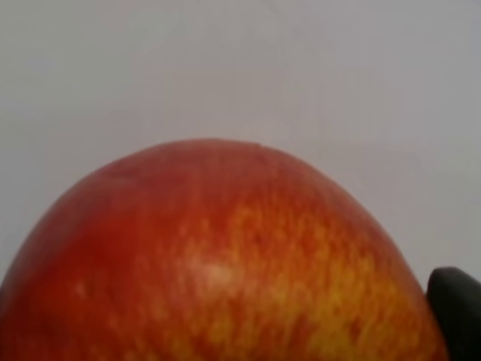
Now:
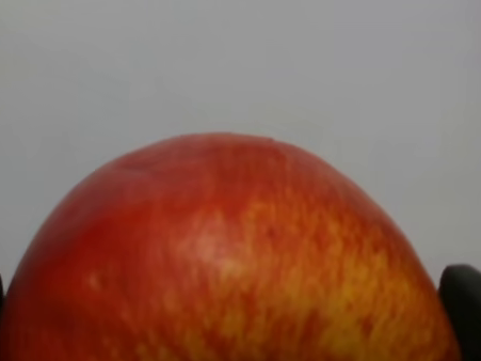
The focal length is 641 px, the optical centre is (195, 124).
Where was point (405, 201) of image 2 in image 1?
out of view
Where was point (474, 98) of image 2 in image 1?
out of view
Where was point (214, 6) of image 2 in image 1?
[397, 95]
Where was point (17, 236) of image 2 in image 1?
out of view
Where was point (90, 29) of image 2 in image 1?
[147, 109]
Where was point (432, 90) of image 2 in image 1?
out of view
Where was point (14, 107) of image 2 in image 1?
out of view
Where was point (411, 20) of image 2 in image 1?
out of view
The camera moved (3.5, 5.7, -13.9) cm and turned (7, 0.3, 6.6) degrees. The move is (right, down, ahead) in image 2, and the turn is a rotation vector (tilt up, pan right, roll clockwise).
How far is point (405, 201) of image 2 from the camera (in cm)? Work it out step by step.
Same point in image 1: out of view, so can't triangulate
Depth by eye ≈ 28.9 cm
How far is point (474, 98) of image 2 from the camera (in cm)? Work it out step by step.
Same point in image 1: out of view, so can't triangulate
Depth by eye ≈ 28.6 cm
